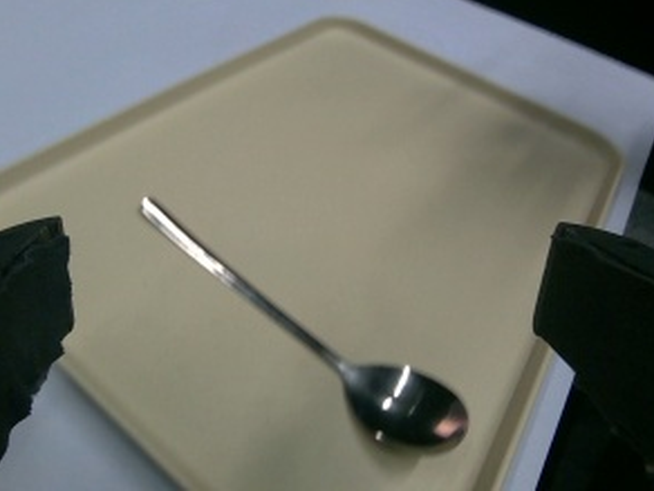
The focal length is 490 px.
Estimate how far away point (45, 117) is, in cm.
30.5
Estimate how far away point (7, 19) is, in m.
0.381
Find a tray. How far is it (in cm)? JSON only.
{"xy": [408, 155], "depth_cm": 33.0}
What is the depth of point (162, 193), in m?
0.272
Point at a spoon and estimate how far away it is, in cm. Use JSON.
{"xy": [287, 328], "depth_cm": 22.4}
